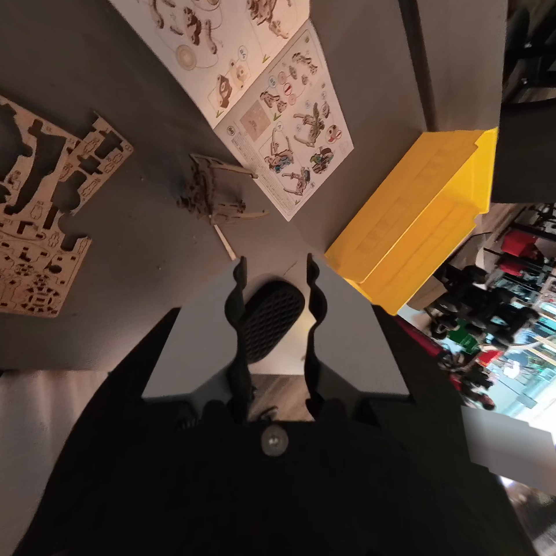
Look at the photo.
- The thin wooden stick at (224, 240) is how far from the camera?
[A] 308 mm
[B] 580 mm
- [A] 308 mm
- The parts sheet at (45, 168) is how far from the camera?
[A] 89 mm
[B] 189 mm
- [B] 189 mm
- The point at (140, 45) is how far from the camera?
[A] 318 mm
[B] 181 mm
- [B] 181 mm
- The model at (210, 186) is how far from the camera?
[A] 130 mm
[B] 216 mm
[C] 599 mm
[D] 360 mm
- [B] 216 mm
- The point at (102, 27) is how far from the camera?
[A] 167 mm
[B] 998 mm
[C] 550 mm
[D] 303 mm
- [A] 167 mm
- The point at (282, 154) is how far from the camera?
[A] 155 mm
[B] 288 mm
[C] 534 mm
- [B] 288 mm
